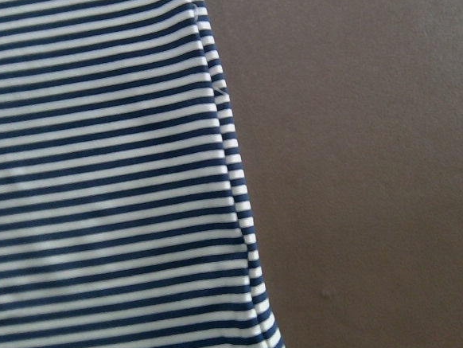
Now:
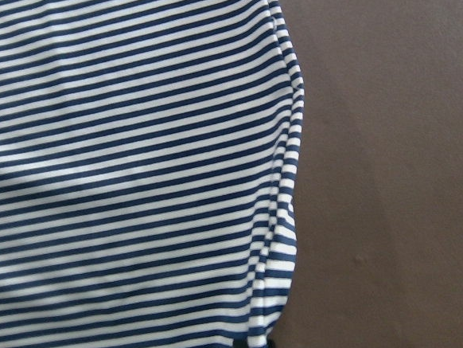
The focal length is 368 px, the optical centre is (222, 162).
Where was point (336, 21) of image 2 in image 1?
[307, 13]
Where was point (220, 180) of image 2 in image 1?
[165, 194]
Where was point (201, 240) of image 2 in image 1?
[138, 266]
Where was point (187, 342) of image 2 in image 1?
out of view
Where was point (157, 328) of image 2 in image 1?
out of view
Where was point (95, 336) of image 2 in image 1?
out of view
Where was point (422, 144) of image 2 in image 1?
[401, 159]
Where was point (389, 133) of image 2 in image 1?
[364, 145]
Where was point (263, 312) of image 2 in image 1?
out of view
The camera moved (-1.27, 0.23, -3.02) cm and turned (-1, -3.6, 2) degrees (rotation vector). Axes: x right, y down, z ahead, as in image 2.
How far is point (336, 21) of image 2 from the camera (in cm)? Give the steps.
In image 1: (307, 13)
Lens distortion: small
With the camera's turn undone = (307, 13) rotated by (1, 3.6, -2) degrees = (327, 0)
Shift in y = 0 - 21 = -21 px
Pixels from centre = 0 - 162 = -162 px
Depth = (focal length * move down - pixels from centre * move ahead) / shift = (368 * 0.23 - (-162) * (-3.02)) / (-21) = (84.64 - 489.24) / (-21) = -404.6 / (-21) = 19.3 cm
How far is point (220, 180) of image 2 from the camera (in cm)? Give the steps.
In image 1: (165, 194)
Lens distortion: small
With the camera's turn undone = (165, 194) rotated by (1, 3.6, -2) degrees = (190, 189)
Shift in x = 190 - 220 = -30 px
Pixels from centre = 190 - 222 = -32 px
Depth = (focal length * move right - pixels from centre * move ahead) / shift = (368 * (-1.27) - (-32) * (-3.02)) / (-30) = (-467.36 - 96.64) / (-30) = -564 / (-30) = 18.8 cm
